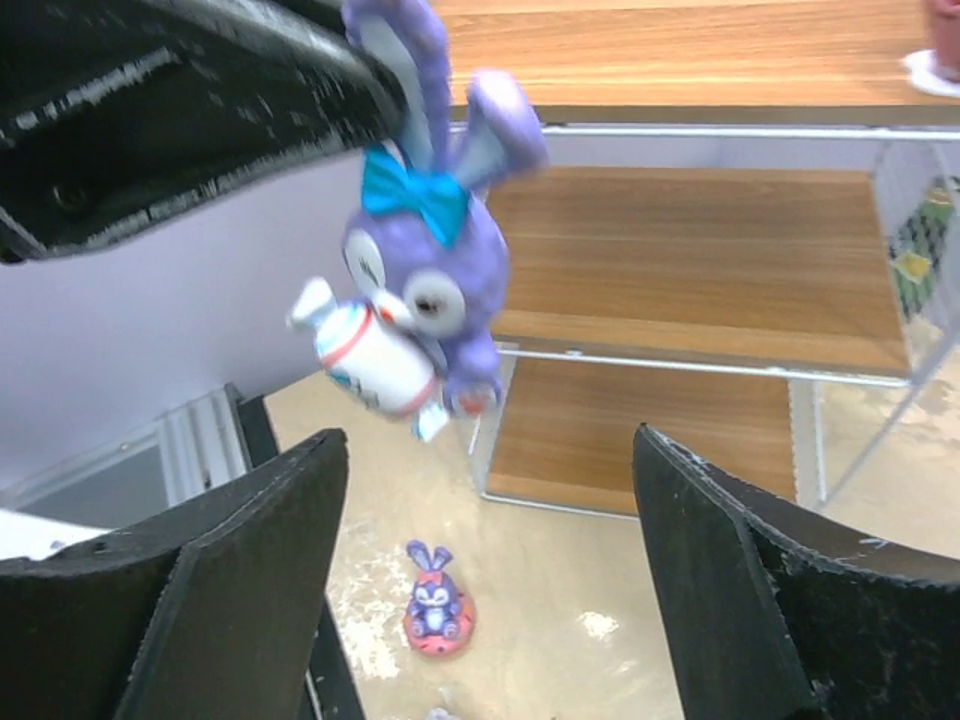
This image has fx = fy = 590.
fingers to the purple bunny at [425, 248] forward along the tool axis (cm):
0.7
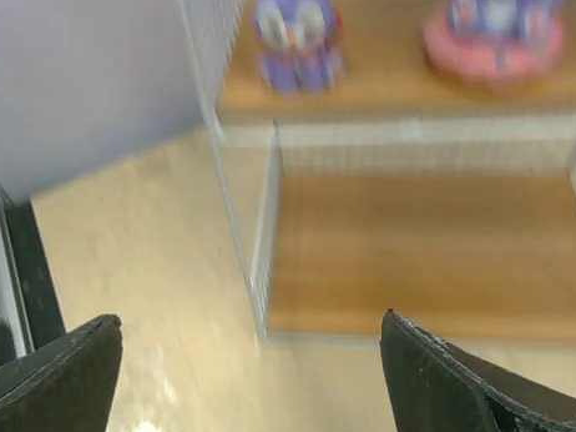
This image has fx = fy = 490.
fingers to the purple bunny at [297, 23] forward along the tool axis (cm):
13.2
